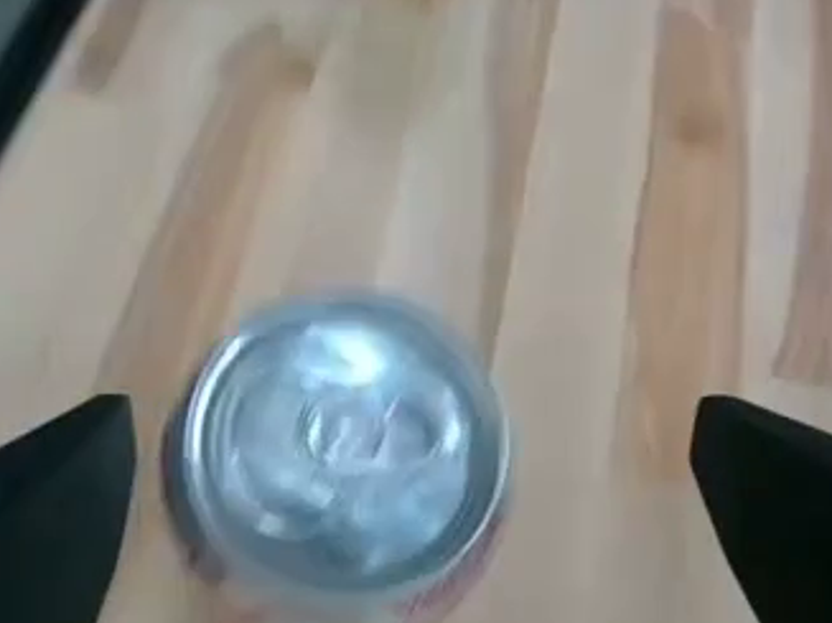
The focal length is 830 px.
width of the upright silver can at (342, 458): 2 in
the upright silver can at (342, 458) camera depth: 5 in
